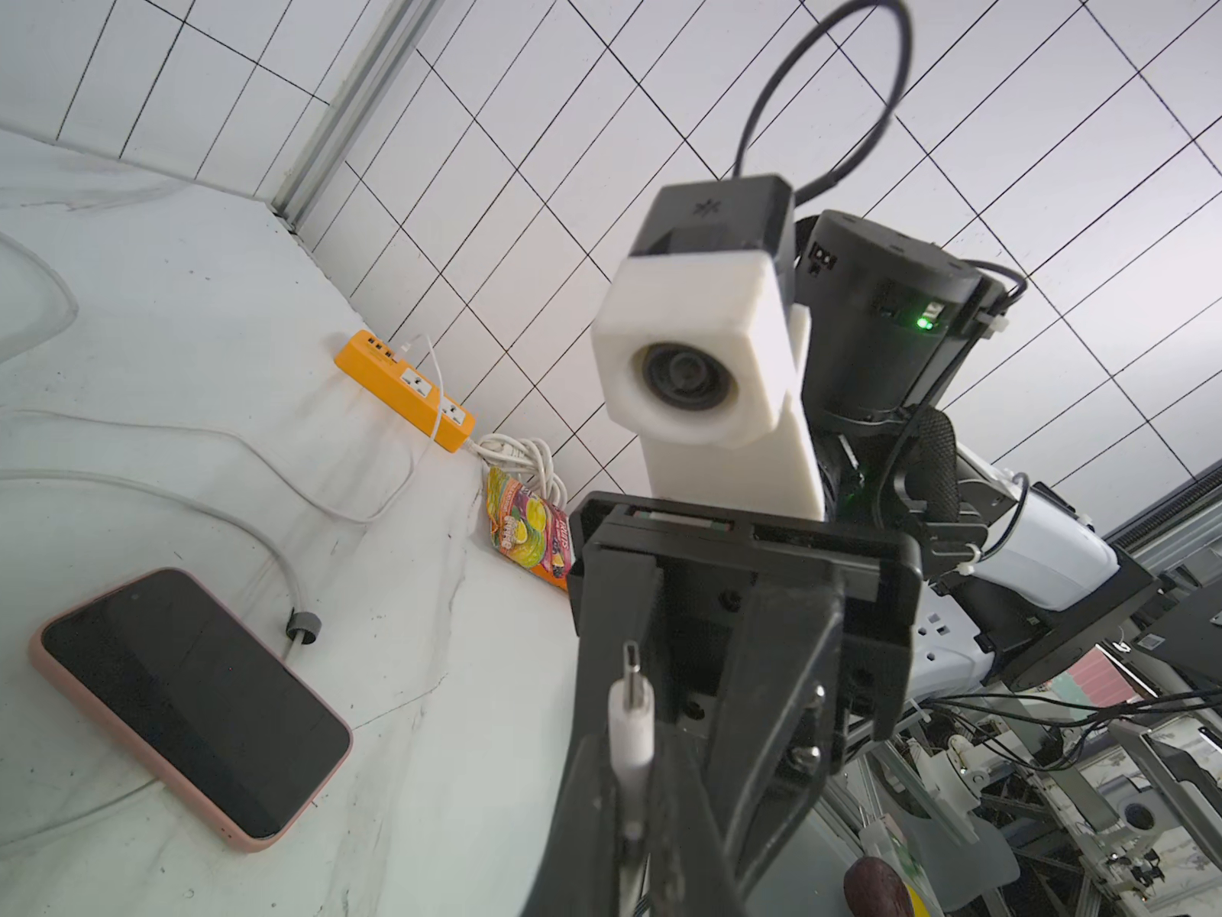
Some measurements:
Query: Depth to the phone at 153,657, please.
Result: I'd say 27.0 cm.
